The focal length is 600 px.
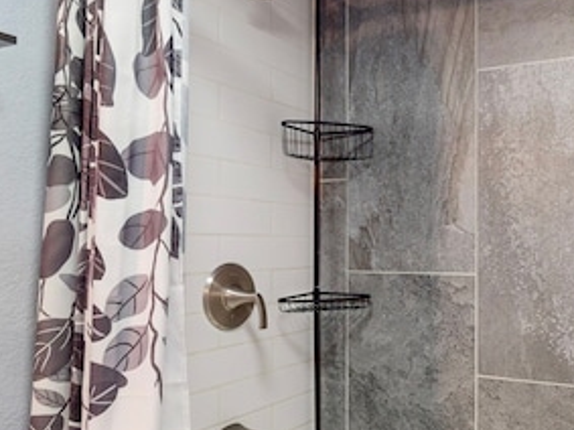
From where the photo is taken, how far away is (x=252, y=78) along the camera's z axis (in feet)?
6.13

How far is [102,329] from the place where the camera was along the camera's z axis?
1.11 metres

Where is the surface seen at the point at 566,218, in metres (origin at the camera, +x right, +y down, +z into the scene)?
(0.79, 0.01, 1.64)

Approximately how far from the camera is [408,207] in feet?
6.21

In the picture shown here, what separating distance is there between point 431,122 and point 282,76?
0.50m

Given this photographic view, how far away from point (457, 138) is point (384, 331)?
65 centimetres

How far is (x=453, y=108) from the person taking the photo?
6.01 ft

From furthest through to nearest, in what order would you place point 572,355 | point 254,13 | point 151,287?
point 254,13 > point 572,355 > point 151,287

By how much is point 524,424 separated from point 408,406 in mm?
360

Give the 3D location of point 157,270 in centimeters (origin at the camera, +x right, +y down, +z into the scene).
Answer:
(-23, 10, 112)

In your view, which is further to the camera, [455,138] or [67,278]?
[455,138]

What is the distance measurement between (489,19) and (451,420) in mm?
1221

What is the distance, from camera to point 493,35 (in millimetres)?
1777

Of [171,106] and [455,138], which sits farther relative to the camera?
[455,138]

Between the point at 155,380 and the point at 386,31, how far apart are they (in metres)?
1.37

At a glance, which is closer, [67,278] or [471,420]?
[67,278]

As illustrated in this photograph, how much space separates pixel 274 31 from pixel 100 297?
115 centimetres

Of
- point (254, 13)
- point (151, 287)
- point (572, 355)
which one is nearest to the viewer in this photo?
point (151, 287)

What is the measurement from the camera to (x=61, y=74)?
1.23 meters

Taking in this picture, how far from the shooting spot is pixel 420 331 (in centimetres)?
185

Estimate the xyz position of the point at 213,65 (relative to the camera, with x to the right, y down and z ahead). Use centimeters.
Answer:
(-20, -41, 174)

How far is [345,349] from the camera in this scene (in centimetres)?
200

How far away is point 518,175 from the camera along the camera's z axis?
172 cm
